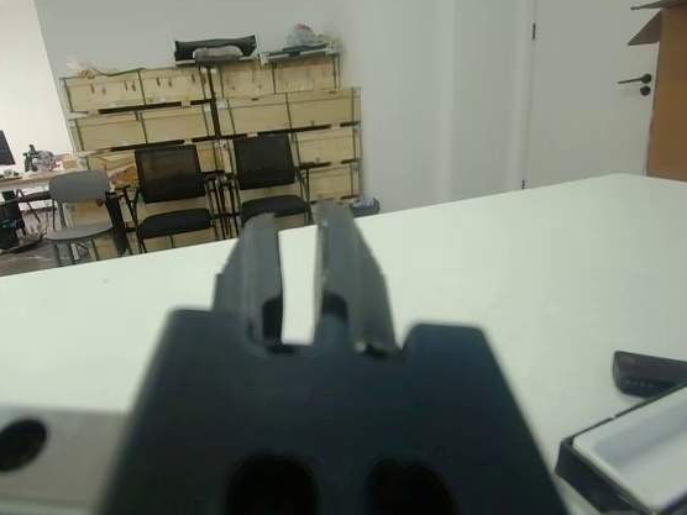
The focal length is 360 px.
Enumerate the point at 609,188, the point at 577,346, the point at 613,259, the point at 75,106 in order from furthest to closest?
1. the point at 75,106
2. the point at 609,188
3. the point at 613,259
4. the point at 577,346

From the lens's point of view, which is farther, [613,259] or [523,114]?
[523,114]

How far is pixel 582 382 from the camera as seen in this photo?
10.61 inches

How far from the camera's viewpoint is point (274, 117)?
2868mm

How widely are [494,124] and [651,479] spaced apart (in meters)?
2.983

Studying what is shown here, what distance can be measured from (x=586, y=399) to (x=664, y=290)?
0.684ft

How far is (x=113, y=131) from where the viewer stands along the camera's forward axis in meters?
2.647

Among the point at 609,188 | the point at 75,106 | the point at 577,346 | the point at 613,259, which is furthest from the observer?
the point at 75,106

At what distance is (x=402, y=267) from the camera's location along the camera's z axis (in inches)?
18.94

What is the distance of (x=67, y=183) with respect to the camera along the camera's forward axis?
6.493 feet

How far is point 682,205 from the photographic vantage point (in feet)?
2.073

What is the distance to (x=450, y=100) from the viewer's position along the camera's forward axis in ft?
8.959

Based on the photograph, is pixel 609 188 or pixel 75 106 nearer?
pixel 609 188

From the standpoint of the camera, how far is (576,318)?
0.347 metres

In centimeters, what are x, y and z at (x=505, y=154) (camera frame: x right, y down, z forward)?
(122.0, -77.9, 290.0)

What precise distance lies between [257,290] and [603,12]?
109.44 inches

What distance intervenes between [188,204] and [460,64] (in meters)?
2.226

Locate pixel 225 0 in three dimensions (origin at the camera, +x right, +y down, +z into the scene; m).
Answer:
(-0.897, -1.968, 2.659)

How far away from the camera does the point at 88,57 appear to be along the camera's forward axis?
2.541 m

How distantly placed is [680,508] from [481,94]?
2963 millimetres

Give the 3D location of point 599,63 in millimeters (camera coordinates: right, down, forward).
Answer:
(1431, -1090, 2164)

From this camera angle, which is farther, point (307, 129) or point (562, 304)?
point (307, 129)

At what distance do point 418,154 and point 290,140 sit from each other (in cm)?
101.0
